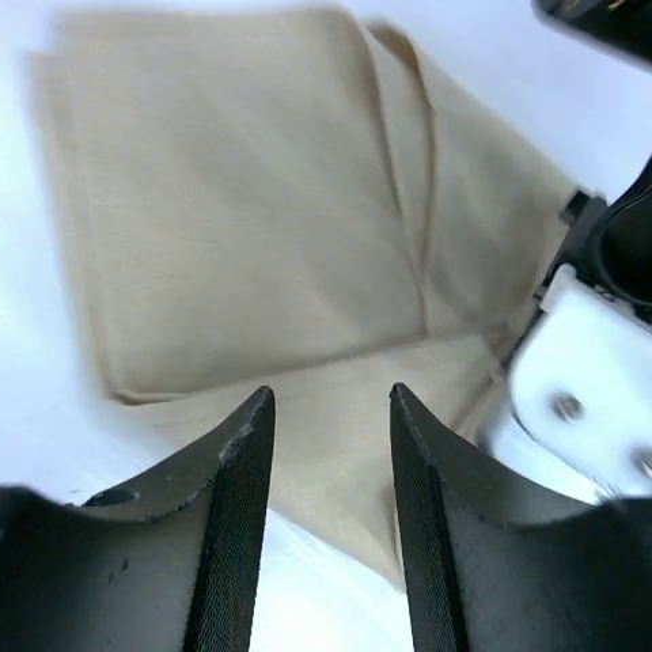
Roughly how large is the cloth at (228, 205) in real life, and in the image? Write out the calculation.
True span ≈ 25.9 cm
Edges: (35, 89), (495, 366)
Span in pixels = √((495 − 35)² + (366 − 89)²) = 537 px
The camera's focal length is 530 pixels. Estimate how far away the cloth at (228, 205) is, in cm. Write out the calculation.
Distance = focal length × true span / span in pixels = 530 × 25.9 / 537 = 25.6 cm
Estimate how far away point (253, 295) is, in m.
0.253
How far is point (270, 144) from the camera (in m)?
0.264
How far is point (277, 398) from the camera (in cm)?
25.1
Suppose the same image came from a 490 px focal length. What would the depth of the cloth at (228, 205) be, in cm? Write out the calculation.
Distance = focal length × true span / span in pixels = 490 × 25.9 / 537 = 23.6 cm
